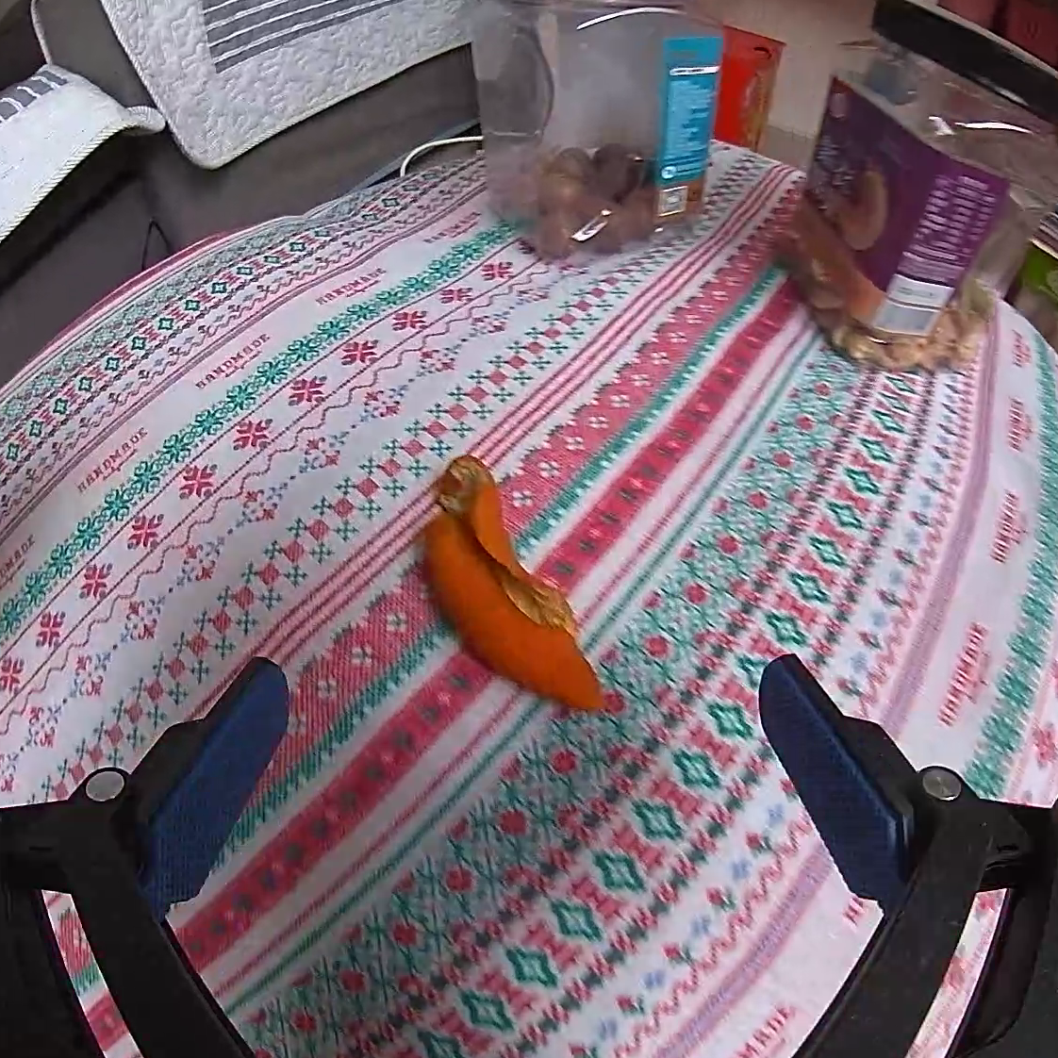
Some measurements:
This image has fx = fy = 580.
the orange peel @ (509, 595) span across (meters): 0.030
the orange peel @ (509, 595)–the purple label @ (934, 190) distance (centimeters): 21.0
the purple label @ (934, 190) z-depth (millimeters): 152
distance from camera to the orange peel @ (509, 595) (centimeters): 16.0
